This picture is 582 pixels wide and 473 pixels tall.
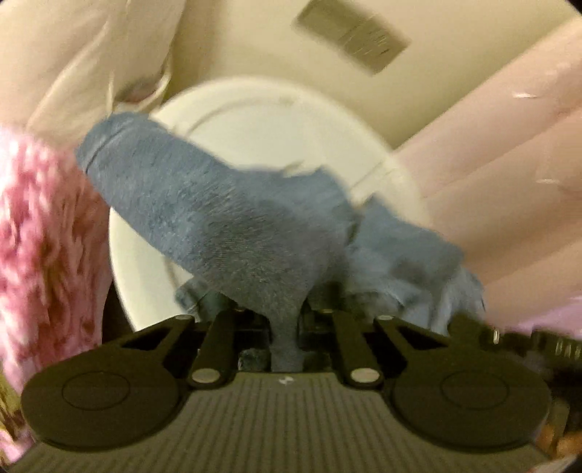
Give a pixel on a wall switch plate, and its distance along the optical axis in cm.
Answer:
(355,36), 28.2 cm

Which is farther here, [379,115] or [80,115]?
[379,115]

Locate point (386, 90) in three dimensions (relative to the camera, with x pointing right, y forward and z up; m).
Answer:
(0.143, 0.349, 0.213)

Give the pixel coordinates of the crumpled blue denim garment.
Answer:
(226, 226)

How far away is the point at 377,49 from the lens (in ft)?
0.959

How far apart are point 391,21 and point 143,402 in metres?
0.402

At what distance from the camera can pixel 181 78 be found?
0.345 meters

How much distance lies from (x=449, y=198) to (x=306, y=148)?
0.674 feet

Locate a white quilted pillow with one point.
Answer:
(73, 58)

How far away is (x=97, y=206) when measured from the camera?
28.4 cm

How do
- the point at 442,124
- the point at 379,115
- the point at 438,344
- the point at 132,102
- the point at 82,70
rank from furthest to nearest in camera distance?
the point at 379,115 > the point at 442,124 > the point at 132,102 > the point at 82,70 > the point at 438,344

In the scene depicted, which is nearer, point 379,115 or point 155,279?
point 155,279

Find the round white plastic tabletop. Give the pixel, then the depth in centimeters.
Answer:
(262,124), 30.1 centimeters

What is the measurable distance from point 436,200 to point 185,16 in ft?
1.408

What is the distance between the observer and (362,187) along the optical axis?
1.148 ft

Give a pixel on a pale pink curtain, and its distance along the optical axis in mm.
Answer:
(509, 175), 247 mm

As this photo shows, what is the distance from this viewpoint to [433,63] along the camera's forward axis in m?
0.292

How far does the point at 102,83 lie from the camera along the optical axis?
207mm

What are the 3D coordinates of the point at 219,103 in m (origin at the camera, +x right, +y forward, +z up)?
(-0.077, 0.273, 0.145)

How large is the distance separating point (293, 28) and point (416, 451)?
39.0 cm

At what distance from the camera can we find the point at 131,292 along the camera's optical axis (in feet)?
0.585

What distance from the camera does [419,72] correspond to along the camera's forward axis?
1.016 feet
